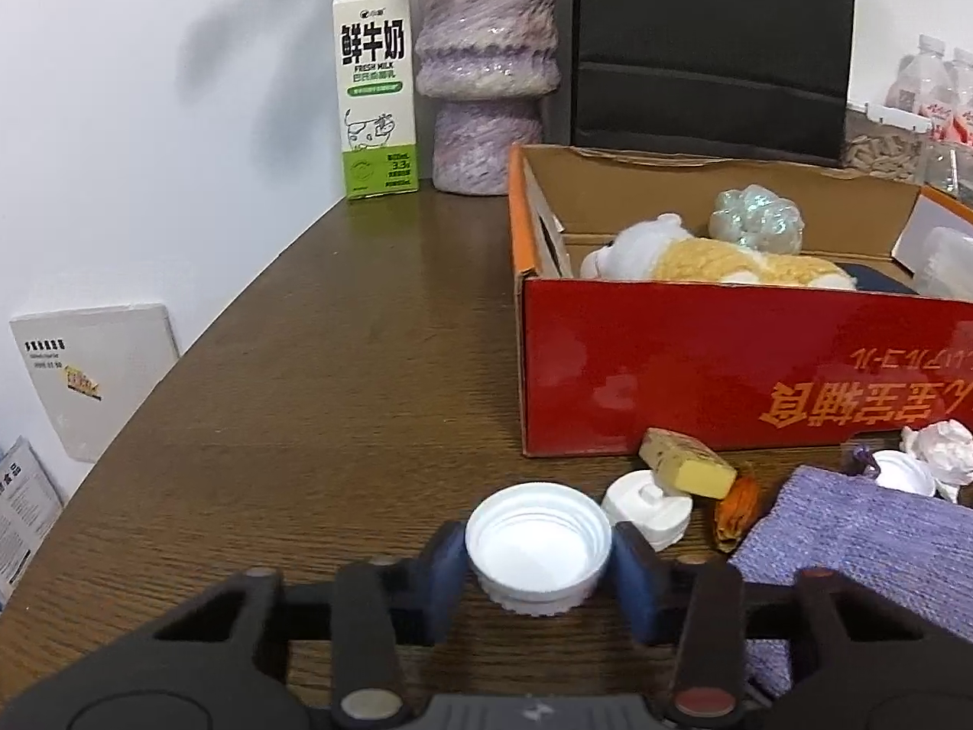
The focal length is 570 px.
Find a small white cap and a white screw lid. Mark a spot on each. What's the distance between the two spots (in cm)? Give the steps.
Small white cap: at (649, 509), depth ≈ 17.7 cm
White screw lid: at (538, 543), depth ≈ 13.5 cm
Offset in the image plane ≈ 3.5 cm
Depth offset = 17.7 - 13.5 = 4.2 cm
Distance = √(offset in the image plane² + depth offset²) = √(3.5² + 4.2²) = 5.5 cm
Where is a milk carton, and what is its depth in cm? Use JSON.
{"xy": [374, 85], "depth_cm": 46.2}
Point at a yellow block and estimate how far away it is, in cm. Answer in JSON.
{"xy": [687, 468], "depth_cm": 17.4}
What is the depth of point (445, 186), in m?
0.52
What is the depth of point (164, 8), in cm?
46.5
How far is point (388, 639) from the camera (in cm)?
7.5
